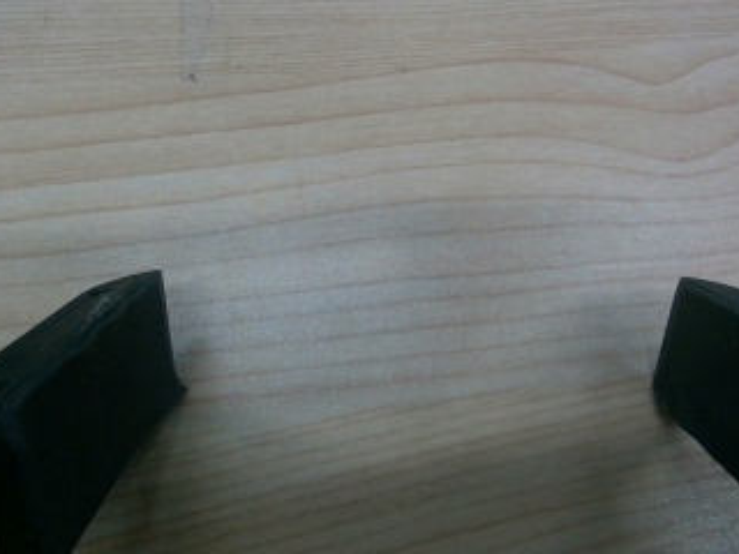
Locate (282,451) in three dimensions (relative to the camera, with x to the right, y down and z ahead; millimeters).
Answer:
(-16, 32, 92)

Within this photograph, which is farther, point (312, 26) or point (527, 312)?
point (312, 26)

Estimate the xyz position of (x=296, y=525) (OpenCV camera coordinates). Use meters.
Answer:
(-0.013, 0.043, 0.087)

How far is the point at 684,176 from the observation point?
11.8cm

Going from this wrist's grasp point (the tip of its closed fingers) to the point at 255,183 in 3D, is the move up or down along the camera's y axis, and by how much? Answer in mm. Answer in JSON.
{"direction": "up", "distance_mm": 29}

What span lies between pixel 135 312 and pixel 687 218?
11.5 centimetres

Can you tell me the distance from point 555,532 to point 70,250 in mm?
113

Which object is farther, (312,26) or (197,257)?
(312,26)

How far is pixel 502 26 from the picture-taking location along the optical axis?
0.457 ft

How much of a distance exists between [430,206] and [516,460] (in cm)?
5.6

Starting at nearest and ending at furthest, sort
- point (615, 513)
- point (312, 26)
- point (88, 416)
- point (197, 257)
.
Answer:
point (88, 416) < point (615, 513) < point (197, 257) < point (312, 26)

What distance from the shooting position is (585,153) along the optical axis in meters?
0.121

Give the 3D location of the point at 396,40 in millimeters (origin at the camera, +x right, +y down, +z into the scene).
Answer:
(7, -65, 137)

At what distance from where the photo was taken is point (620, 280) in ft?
0.350

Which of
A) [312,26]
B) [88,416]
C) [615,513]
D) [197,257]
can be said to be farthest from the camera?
[312,26]

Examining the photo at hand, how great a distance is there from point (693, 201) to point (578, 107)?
0.117ft

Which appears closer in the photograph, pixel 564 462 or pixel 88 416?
pixel 88 416

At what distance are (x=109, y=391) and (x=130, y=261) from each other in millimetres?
48

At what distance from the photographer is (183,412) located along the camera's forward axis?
0.313ft

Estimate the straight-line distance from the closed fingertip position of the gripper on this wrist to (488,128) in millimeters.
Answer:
50

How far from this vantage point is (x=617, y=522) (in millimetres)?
87

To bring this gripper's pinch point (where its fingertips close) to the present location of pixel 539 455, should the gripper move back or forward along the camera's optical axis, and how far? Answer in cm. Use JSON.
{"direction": "back", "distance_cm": 2.2}

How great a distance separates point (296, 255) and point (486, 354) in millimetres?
45

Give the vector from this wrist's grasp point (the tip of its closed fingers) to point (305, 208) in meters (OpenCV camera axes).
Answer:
(-0.024, -0.023, 0.001)

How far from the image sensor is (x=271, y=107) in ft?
0.418

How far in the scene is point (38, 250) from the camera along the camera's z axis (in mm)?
110

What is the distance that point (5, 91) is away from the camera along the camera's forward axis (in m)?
0.131
